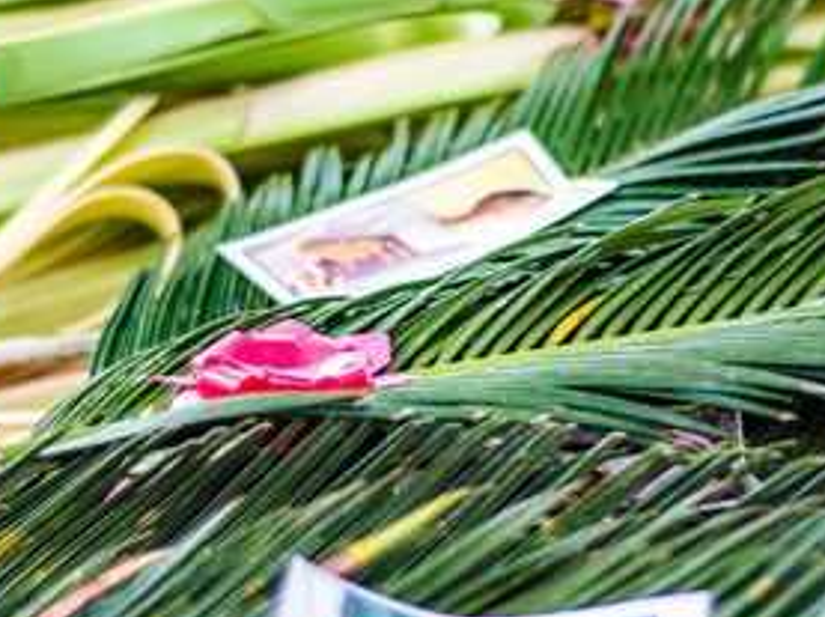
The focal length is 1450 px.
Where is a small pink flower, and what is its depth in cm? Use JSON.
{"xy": [284, 365], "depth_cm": 34.3}
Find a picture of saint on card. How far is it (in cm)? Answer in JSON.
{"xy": [415, 225], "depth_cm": 42.5}
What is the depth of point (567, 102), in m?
0.462
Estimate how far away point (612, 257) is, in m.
0.376
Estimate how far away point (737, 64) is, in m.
0.465
